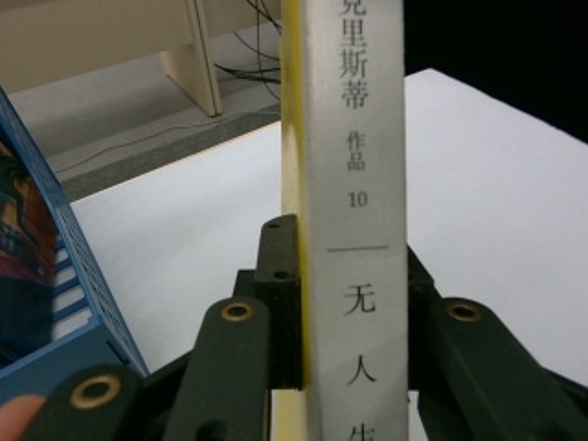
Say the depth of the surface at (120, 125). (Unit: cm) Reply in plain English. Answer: From the look of it, the surface at (120, 125) is 169.9cm from the camera.
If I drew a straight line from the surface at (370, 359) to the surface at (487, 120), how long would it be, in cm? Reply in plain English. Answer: The vector from the surface at (370, 359) to the surface at (487, 120) has a length of 45.1cm.
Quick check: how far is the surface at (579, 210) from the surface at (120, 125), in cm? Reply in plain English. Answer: The direct distance between the surface at (579, 210) and the surface at (120, 125) works out to 173.0cm.
